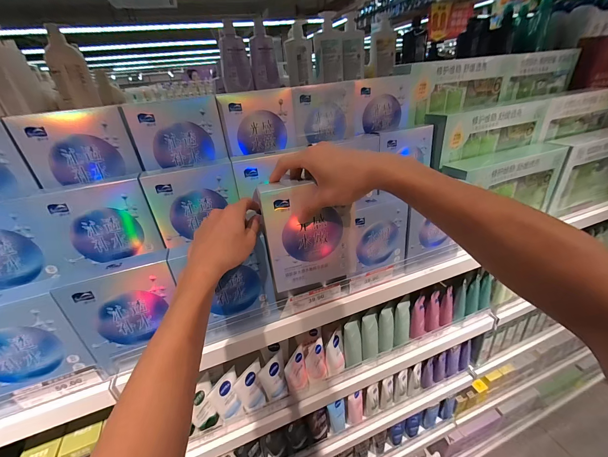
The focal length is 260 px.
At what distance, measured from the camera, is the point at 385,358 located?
686mm

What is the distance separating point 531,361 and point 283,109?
1.489 meters

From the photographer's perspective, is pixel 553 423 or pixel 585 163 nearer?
pixel 585 163

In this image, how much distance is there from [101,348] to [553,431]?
210.8 cm

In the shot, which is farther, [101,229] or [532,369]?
[532,369]

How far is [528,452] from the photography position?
1.487 m

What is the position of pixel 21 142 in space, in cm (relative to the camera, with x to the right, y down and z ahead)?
(-40.9, -12.4, 38.1)

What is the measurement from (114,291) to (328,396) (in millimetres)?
535

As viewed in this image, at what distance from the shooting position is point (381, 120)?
1.982ft

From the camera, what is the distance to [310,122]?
0.550m

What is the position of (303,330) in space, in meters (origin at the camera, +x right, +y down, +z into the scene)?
(0.000, 0.188, 0.490)

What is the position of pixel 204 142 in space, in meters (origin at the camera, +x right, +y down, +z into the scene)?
(-0.176, -0.151, 0.466)

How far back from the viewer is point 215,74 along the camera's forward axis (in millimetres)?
931

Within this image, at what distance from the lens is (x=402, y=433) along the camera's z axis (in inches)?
40.37

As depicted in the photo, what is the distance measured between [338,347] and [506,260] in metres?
0.477

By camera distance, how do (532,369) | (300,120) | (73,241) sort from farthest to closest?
(532,369) → (300,120) → (73,241)

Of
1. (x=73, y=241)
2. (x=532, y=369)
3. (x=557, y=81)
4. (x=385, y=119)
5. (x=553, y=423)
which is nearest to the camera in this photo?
(x=73, y=241)

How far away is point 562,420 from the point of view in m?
1.347

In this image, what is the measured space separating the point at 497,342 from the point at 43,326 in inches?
46.92

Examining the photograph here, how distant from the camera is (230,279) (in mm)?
422

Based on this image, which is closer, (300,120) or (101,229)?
(101,229)

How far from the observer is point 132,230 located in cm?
43.2

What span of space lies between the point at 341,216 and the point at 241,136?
0.252 metres
